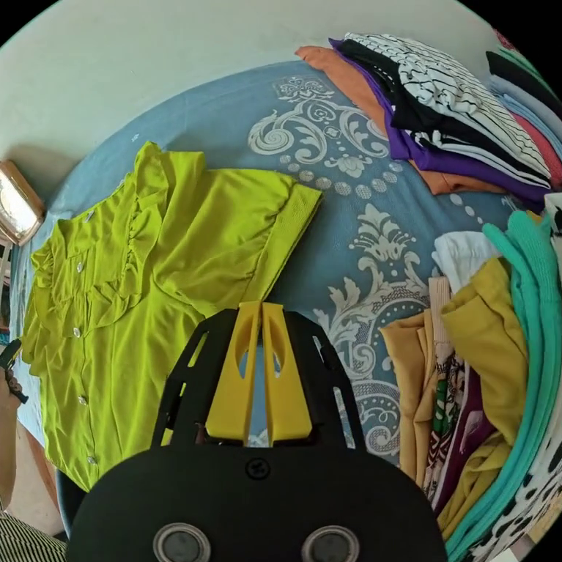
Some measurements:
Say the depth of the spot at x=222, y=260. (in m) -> about 0.217 m
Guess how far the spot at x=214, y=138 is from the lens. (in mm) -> about 283 mm
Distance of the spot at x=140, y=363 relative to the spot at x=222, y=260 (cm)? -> about 17.3 cm
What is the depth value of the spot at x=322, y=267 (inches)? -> about 8.0 in
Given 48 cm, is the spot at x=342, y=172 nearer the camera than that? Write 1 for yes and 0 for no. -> 1
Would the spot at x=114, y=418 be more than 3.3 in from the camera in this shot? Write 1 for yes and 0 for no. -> 1
